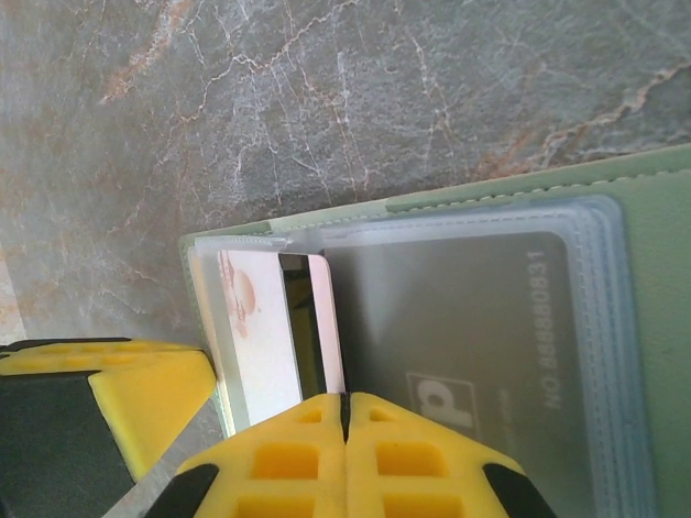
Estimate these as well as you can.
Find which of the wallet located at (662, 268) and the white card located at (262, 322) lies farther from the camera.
The white card
